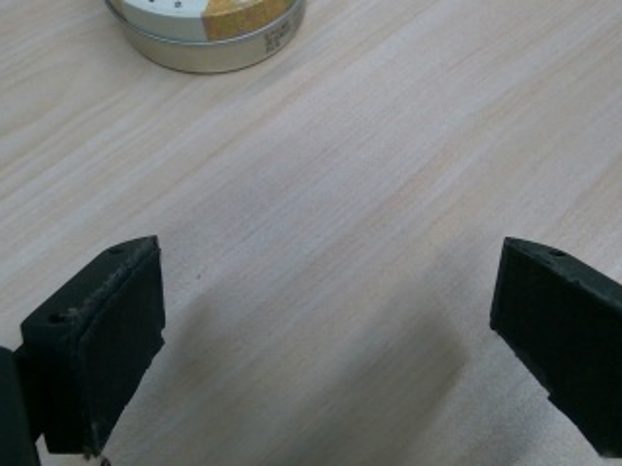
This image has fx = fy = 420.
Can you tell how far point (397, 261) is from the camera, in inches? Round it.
5 in.
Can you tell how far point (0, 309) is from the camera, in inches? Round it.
4 in.
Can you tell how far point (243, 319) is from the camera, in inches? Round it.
4 in.
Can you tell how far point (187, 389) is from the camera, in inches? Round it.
4 in.
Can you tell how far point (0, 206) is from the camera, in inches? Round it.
5 in.
